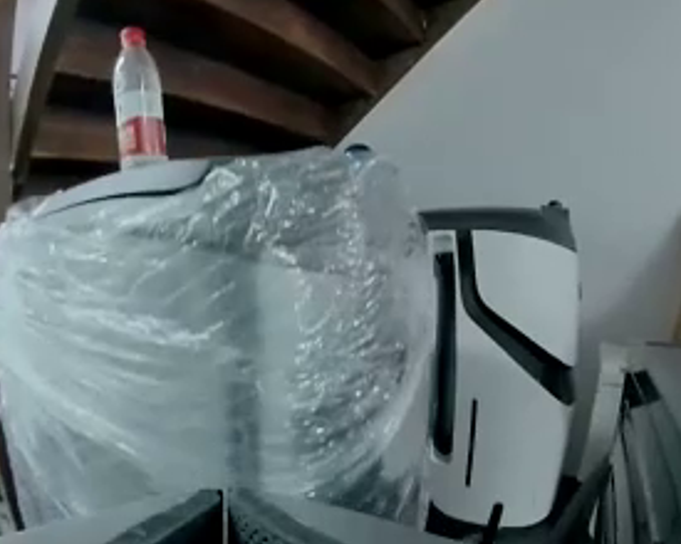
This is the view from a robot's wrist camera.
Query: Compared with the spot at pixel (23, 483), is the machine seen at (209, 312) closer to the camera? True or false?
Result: true
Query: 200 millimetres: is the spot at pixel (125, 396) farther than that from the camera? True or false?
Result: true
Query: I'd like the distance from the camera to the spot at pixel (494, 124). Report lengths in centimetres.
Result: 128.9 centimetres
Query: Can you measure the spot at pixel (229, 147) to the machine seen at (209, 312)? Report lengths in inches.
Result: 48.3 inches
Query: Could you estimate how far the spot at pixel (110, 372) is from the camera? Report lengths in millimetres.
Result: 270 millimetres
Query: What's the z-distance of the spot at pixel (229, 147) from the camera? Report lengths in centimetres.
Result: 133.3 centimetres
